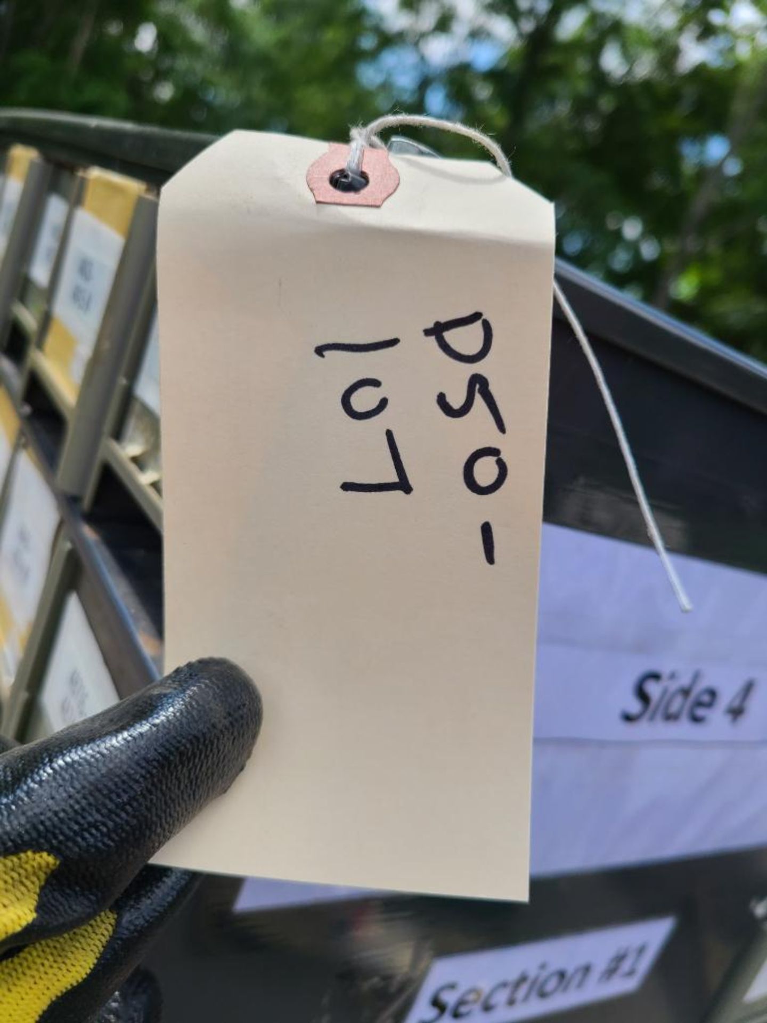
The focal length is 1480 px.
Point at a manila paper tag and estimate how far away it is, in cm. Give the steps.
Location: (360, 506)
Endpoints: (323, 144), (384, 887)
Apparent span = √((384 - 323)² + (887 - 144)²) = 745 px
True span ≈ 11.9 cm
Depth = focal length · true span / apparent span = 1480 · 11.9 / 745 = 23.6 cm
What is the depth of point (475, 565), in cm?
23.7
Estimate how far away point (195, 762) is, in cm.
22.9
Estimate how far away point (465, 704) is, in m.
0.24
